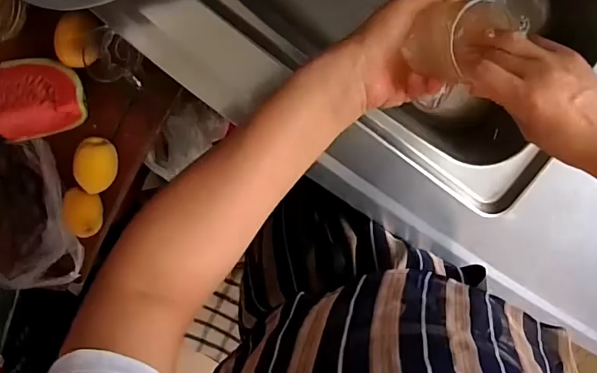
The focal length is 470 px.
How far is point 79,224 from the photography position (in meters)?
0.619

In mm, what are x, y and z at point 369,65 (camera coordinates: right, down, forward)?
(50, -89, 334)

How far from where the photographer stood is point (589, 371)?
159.8 cm

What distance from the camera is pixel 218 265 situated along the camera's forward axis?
0.318 m

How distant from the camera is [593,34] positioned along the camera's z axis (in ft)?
1.572

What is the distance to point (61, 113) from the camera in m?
0.546

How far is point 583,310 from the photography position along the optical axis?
56.8 centimetres

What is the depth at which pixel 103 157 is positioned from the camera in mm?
614

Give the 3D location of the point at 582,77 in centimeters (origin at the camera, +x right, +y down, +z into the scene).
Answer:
(20.1, -7.7, 28.5)

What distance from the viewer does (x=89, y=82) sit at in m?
0.589

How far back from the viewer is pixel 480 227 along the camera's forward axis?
536 mm
